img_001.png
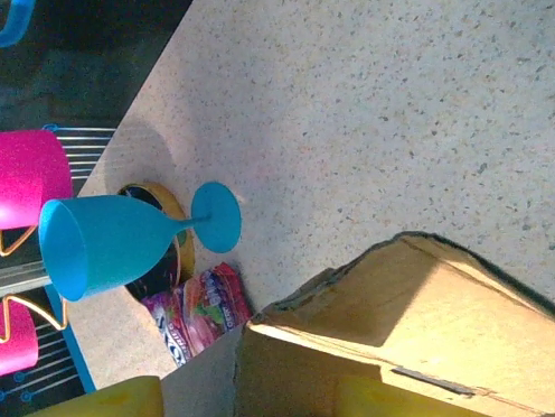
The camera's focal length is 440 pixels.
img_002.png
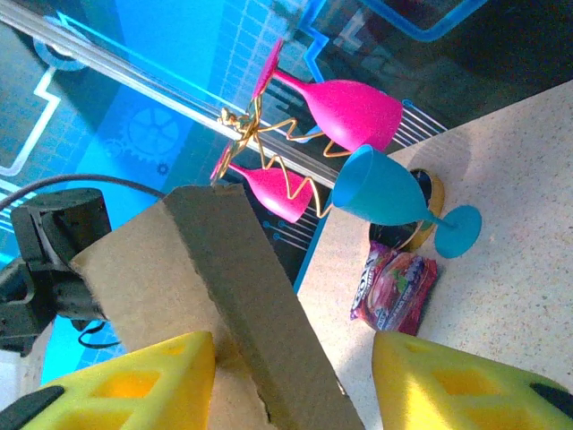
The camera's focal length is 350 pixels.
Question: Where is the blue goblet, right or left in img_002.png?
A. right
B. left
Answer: A. right

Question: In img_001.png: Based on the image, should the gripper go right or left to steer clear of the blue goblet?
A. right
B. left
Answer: A. right

